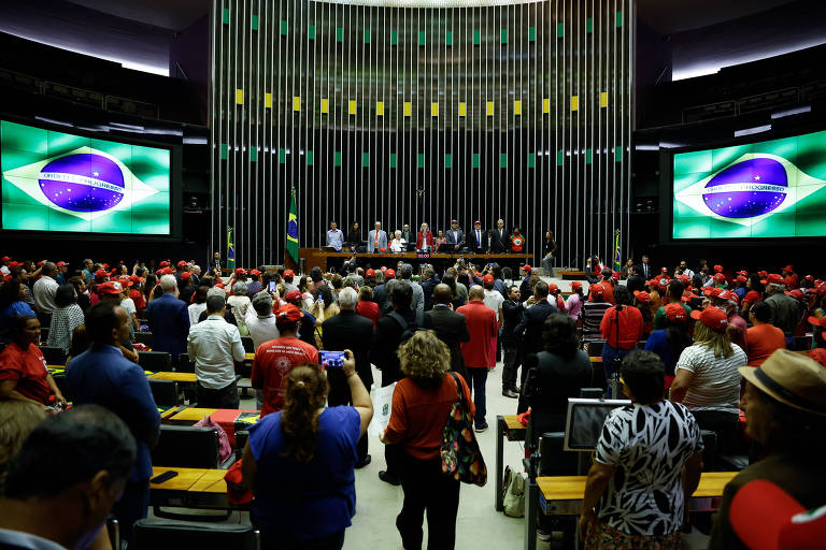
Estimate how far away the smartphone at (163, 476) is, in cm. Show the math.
Opposite edges: (152, 482), (176, 471)
True span parallel to the image plane ≈ 14.6 cm
Apparent span = √((176 − 152)² + (482 − 471)²) = 26 px
Focal length ≈ 540 px
Distance = focal length × true span / apparent span = 540 × 14.6 / 26 = 303.2 cm
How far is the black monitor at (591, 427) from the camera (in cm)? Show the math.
Opposite edges: (567, 402), (629, 402)
True span parallel to the image plane ≈ 30.3 cm
Apparent span = 629 − 567 = 62 px
Distance = focal length × true span / apparent span = 540 × 30.3 / 62 = 263.9 cm
